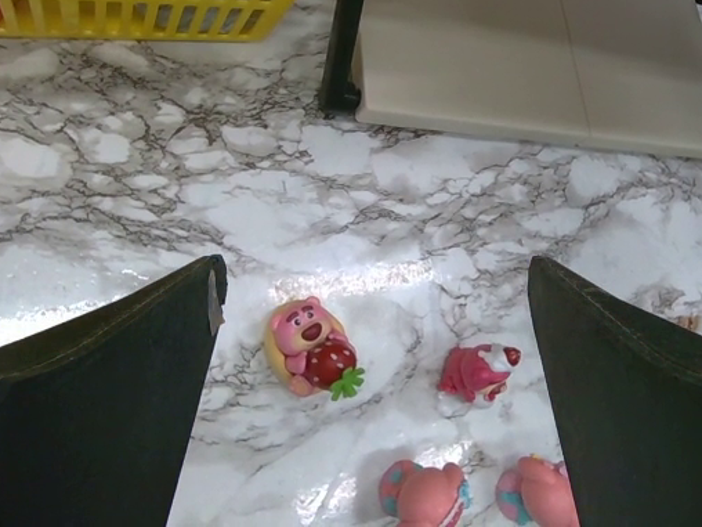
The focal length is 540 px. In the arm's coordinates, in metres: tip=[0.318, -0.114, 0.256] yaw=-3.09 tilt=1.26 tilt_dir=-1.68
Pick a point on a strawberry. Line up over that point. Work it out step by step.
Strawberry: pixel (330, 371)
Where the gripper would land: (231, 343)
Gap right in the picture ~ 0.052 m
Gap up in the picture ~ -0.019 m
Picture right, in the arm's axes = (cos(yaw), sin(yaw)) = (cos(-3.09), sin(-3.09)) = (-0.999, -0.052)
Picture up, in the arm's axes = (-sin(yaw), cos(yaw)) = (0.052, -0.999)
Move = gap right * picture right + gap up * picture up = 0.052 * (-0.999, -0.052) + (-0.019) * (0.052, -0.999) = (-0.053, 0.016) m
Goal = tip + move = (0.318, -0.114) + (-0.053, 0.016) = (0.265, -0.098) m
Length of the move = sqrt((-0.053)**2 + 0.016**2) = 0.055 m
Lined up to begin with (within 0.02 m)? 0.055 >= 0.02, so no
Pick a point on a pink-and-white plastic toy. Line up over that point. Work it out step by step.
Pink-and-white plastic toy: pixel (474, 371)
Where the gripper would land: (231, 343)
Gap right in the picture ~ 0.156 m
Gap up in the picture ~ -0.017 m
Picture right, in the arm's axes = (cos(yaw), sin(yaw)) = (cos(-3.09), sin(-3.09)) = (-0.999, -0.052)
Picture up, in the arm's axes = (-sin(yaw), cos(yaw)) = (0.052, -0.999)
Move = gap right * picture right + gap up * picture up = 0.156 * (-0.999, -0.052) + (-0.017) * (0.052, -0.999) = (-0.157, 0.009) m
Goal = tip + move = (0.318, -0.114) + (-0.157, 0.009) = (0.161, -0.105) m
Length of the move = sqrt((-0.157)**2 + 0.009**2) = 0.157 m
Lined up to begin with (within 0.02 m)? 0.157 >= 0.02, so no
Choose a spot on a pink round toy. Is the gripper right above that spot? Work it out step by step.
Pink round toy: pixel (419, 495)
Where the gripper would land: (231, 343)
Gap right in the picture ~ 0.114 m
Gap up in the picture ~ -0.091 m
Picture right, in the arm's axes = (cos(yaw), sin(yaw)) = (cos(-3.09), sin(-3.09)) = (-0.999, -0.052)
Picture up, in the arm's axes = (-sin(yaw), cos(yaw)) = (0.052, -0.999)
Move = gap right * picture right + gap up * picture up = 0.114 * (-0.999, -0.052) + (-0.091) * (0.052, -0.999) = (-0.119, 0.085) m
Goal = tip + move = (0.318, -0.114) + (-0.119, 0.085) = (0.199, -0.029) m
Length of the move = sqrt((-0.119)**2 + 0.085**2) = 0.146 m
Lined up (within 0.02 m)? 0.146 >= 0.02, so no
